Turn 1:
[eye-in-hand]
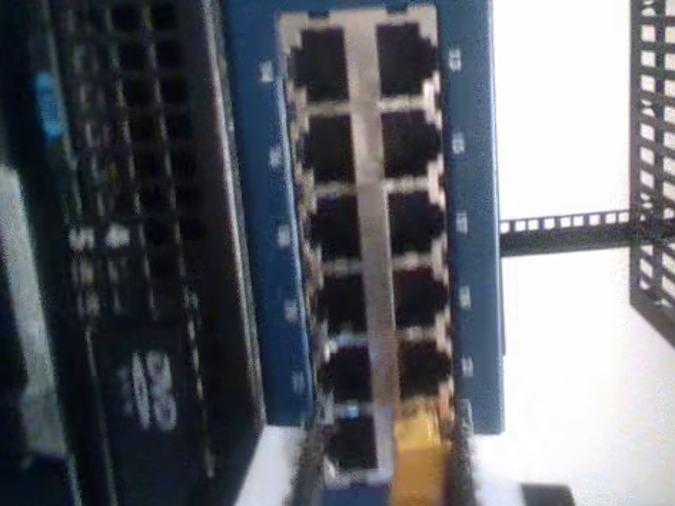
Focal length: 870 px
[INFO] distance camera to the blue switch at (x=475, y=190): 0.15 m
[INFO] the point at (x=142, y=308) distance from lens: 0.15 m
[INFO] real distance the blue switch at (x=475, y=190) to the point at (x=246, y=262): 0.04 m
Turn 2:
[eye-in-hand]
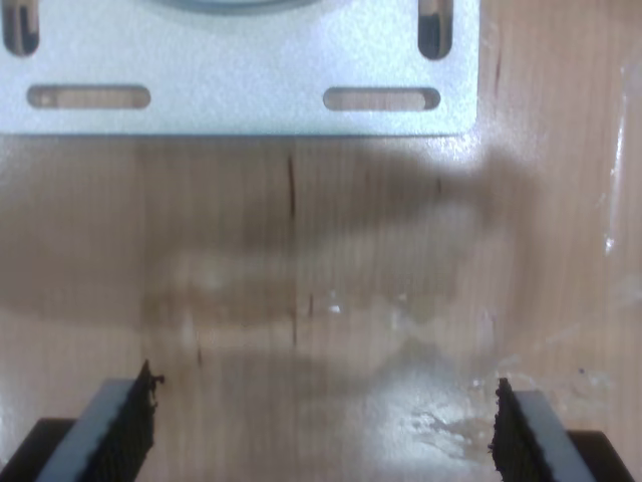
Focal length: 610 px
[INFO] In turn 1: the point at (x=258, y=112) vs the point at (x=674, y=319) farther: the point at (x=674, y=319)
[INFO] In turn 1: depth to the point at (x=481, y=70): 0.15 m
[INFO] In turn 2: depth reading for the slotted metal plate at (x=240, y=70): 0.18 m
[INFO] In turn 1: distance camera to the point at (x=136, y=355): 0.15 m
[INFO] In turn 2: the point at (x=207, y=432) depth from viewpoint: 0.19 m
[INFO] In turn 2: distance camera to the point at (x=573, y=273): 0.19 m
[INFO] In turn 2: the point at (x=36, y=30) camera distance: 0.17 m
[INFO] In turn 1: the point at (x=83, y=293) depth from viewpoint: 0.14 m
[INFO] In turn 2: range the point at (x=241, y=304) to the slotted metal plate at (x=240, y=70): 0.07 m
